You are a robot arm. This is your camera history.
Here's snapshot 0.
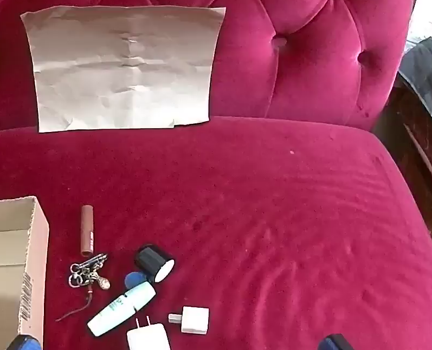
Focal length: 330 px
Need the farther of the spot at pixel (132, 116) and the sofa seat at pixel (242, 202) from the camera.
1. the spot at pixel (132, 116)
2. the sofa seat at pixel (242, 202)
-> 1
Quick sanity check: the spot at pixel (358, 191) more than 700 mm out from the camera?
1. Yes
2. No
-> 2
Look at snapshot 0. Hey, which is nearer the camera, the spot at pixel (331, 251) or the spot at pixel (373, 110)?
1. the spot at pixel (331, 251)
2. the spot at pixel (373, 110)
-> 1
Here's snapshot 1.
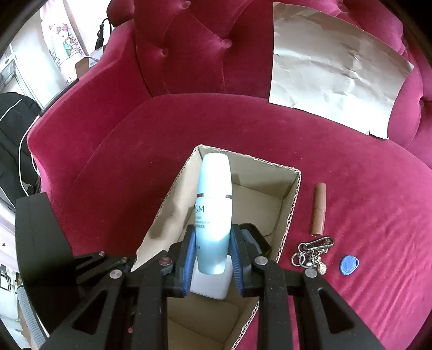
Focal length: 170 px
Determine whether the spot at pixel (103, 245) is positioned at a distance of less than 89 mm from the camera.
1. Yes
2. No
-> 2
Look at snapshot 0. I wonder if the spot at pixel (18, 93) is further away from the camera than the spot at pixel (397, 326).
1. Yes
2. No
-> 1
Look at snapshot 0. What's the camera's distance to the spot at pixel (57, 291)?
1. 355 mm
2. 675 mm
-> 1
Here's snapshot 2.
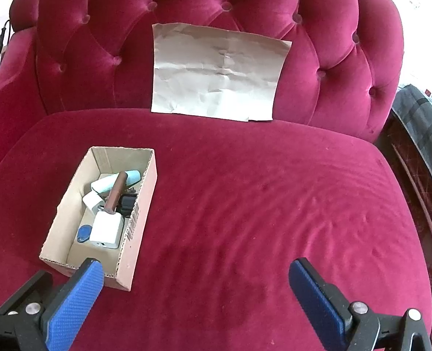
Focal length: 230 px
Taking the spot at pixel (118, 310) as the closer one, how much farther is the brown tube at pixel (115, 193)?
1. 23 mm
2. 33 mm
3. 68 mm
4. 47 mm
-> 3
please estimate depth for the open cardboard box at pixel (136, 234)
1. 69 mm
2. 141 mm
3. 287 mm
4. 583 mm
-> 3
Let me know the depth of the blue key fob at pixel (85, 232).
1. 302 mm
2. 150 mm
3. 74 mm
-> 1
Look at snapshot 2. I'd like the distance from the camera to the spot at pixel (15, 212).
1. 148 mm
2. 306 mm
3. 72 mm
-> 2
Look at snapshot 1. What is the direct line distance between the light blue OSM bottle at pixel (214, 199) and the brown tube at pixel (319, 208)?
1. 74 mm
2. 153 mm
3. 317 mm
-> 2
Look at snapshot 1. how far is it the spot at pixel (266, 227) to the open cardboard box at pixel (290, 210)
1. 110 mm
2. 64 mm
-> 2
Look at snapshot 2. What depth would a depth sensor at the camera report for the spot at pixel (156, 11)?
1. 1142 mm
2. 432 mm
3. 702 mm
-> 2
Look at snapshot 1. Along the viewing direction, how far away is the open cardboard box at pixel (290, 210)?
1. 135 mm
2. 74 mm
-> 1
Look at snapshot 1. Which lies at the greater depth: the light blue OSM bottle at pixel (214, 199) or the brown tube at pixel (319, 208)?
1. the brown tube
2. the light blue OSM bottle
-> 1
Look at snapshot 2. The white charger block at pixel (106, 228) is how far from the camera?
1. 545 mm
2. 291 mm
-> 2
